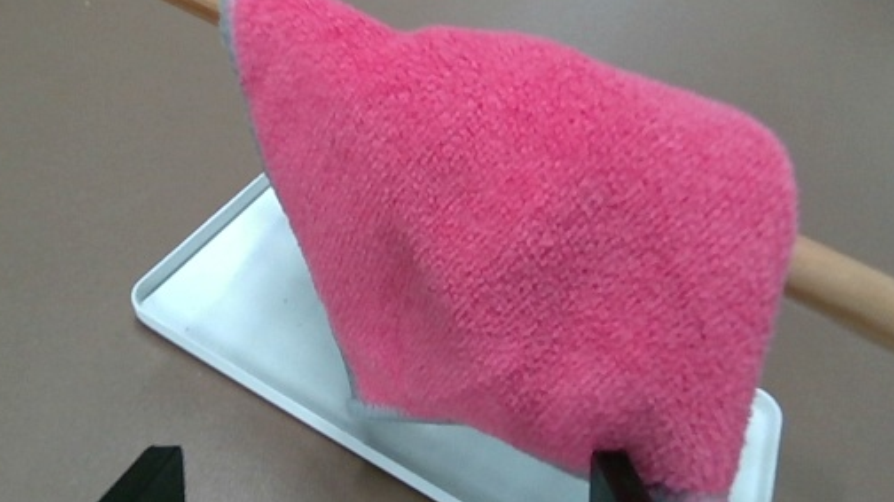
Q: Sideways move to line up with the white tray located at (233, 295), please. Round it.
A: 3 in left
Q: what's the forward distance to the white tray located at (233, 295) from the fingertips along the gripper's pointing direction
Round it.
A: 4 in
